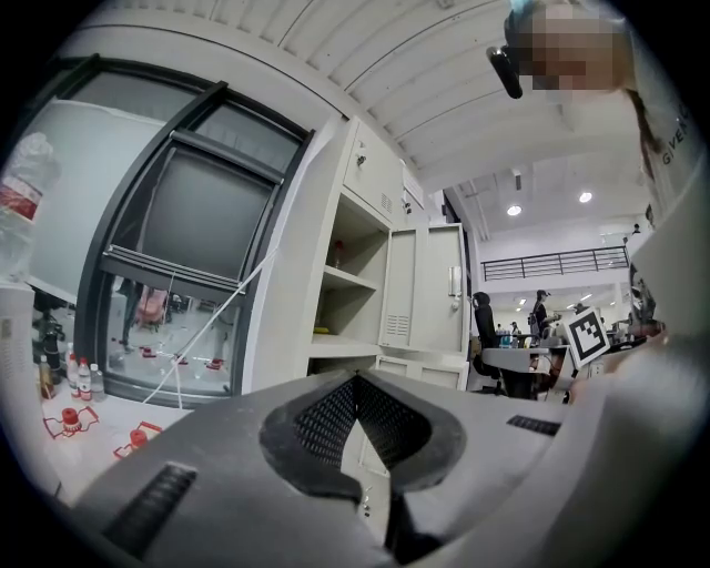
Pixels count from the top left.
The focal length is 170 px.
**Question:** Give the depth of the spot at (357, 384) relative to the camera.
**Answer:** About 0.100 metres.

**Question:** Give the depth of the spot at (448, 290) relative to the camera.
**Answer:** About 0.476 metres.

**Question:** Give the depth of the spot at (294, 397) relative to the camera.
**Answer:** About 0.069 metres.

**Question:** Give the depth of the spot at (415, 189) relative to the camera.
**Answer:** About 0.833 metres.

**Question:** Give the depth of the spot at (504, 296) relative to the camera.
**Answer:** About 4.971 metres.

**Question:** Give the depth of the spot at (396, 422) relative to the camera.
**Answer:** About 0.067 metres.

